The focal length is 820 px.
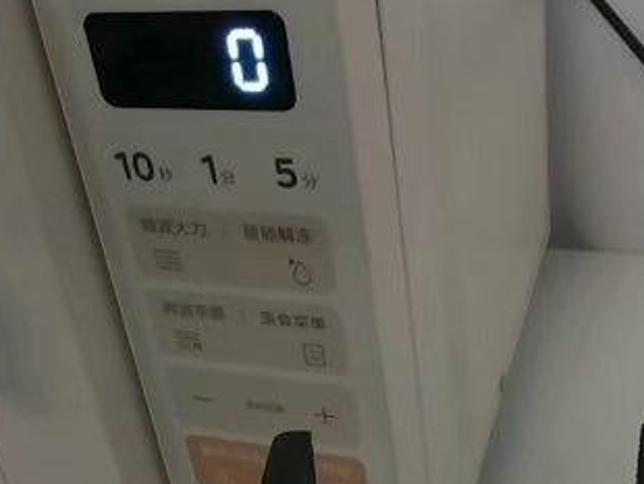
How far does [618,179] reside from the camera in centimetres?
47.5

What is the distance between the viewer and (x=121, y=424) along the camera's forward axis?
0.269 meters

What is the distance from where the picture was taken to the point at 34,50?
8.28 inches

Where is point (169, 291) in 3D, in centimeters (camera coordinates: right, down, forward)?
(-4.1, 1.3, 23.3)

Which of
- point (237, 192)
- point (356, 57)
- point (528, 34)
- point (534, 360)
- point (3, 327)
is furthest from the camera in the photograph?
point (534, 360)

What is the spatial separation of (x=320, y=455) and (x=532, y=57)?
9.81 inches

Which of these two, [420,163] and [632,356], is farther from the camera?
[632,356]

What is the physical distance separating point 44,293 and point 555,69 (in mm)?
317

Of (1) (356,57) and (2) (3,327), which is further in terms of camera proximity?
(2) (3,327)

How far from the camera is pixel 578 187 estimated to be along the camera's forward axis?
48.8cm

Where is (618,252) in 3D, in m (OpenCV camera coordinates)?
(0.185, 0.007, 0.494)

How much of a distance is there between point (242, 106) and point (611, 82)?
31.6 centimetres

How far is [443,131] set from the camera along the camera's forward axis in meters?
0.248

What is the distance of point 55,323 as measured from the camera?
0.250m

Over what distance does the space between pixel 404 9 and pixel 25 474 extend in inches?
7.89

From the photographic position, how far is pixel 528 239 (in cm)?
42.6

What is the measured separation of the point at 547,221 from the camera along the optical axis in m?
0.485

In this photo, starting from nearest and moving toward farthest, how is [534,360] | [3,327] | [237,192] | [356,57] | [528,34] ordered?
1. [356,57]
2. [237,192]
3. [3,327]
4. [528,34]
5. [534,360]

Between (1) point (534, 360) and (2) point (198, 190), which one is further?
(1) point (534, 360)

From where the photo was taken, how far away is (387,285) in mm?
212

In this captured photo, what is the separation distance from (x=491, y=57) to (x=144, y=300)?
0.163 metres

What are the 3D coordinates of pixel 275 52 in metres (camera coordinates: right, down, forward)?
(-0.010, -0.042, 0.184)

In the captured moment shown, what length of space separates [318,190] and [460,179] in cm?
8.8
